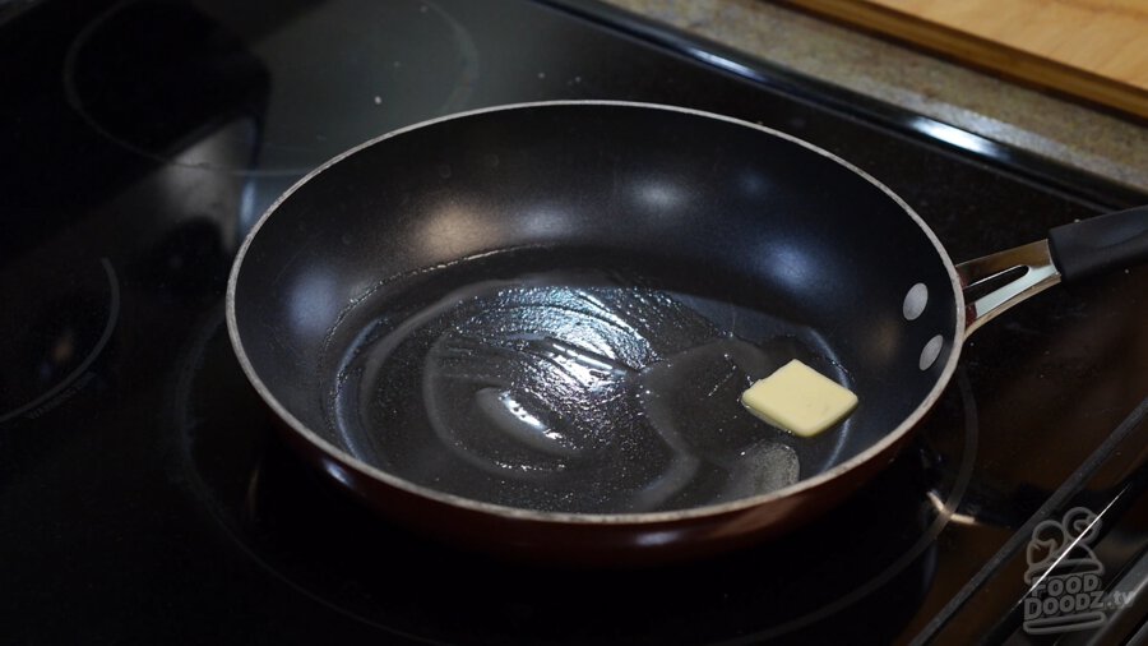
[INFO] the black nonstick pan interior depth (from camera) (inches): 30
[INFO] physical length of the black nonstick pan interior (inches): 12
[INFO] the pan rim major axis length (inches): 9
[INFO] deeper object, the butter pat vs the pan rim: butter pat
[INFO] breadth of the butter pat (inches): 1
